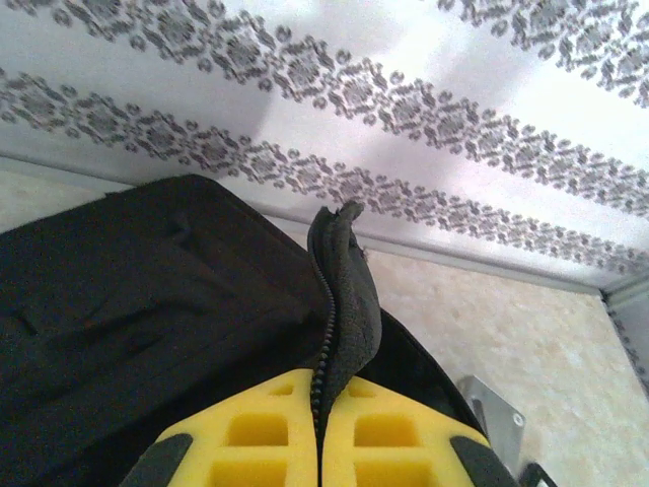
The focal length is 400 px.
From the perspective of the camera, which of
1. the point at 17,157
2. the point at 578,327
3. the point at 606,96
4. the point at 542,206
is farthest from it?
the point at 578,327

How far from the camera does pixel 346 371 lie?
8.3 cm

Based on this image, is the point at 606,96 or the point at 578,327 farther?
the point at 578,327

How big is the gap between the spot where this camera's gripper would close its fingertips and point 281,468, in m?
0.038

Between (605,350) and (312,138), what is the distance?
0.627m

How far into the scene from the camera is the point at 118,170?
1.577 ft

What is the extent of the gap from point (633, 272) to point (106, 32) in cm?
92.0

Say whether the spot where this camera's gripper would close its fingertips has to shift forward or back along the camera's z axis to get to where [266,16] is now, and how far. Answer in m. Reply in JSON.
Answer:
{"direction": "forward", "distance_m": 0.245}

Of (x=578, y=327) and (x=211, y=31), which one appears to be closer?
(x=211, y=31)

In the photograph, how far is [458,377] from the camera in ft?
1.713

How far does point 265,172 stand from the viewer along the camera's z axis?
0.498 m

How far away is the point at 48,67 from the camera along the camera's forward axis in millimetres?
369

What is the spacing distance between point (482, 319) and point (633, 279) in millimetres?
402

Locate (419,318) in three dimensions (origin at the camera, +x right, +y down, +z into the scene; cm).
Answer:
(14.0, 9.8, 55.0)

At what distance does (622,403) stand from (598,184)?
14.03 inches

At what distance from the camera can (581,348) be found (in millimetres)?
656

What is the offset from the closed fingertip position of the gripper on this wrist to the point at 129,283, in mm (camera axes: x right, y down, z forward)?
(-171, -1, 264)

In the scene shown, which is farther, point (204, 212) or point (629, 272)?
point (629, 272)

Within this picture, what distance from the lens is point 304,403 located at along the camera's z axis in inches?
3.01

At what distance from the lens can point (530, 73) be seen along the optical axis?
1.295ft

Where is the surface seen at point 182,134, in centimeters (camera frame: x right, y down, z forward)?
(-15.1, -12.5, 44.1)

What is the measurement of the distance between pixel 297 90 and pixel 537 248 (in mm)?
502

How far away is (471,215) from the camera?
0.589m

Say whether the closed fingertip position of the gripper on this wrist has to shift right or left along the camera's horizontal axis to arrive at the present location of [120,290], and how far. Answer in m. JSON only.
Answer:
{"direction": "left", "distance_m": 0.176}

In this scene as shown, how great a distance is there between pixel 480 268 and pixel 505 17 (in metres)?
0.412

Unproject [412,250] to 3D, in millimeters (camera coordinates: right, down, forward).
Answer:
(148, 5, 625)

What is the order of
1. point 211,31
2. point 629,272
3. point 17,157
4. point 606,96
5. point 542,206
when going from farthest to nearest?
point 629,272 → point 542,206 → point 17,157 → point 606,96 → point 211,31
